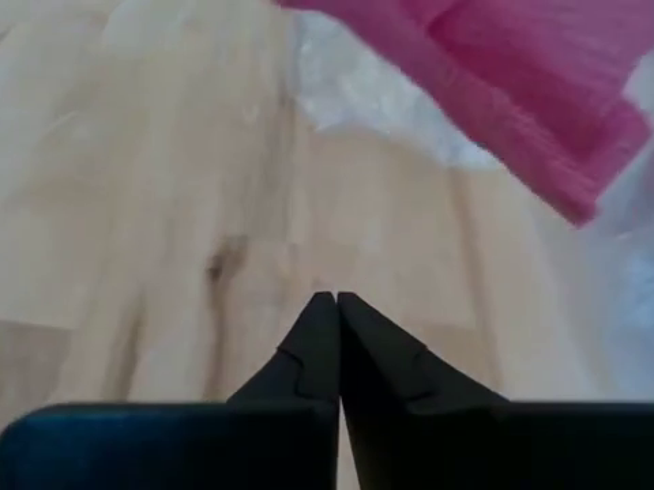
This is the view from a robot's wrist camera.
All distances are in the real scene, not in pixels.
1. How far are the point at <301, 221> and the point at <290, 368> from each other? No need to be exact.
156 mm
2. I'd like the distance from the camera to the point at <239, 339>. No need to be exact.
177 mm
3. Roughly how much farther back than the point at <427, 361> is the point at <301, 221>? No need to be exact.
148 mm
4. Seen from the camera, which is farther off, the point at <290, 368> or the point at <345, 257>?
The point at <345, 257>
